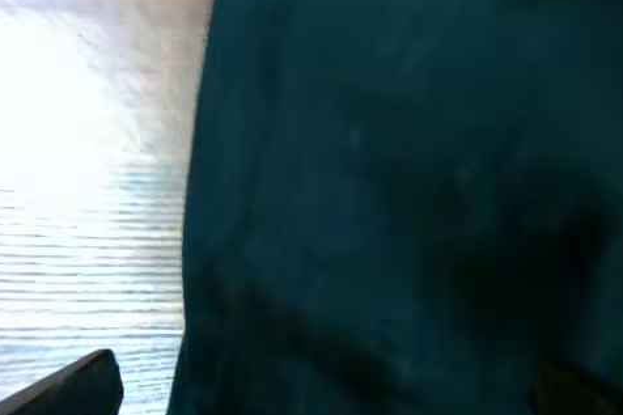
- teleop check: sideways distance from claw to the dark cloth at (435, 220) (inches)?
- 1.5 inches to the right
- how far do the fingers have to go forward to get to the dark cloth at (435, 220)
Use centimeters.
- around 6.4 centimeters
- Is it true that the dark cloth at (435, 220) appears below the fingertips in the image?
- no
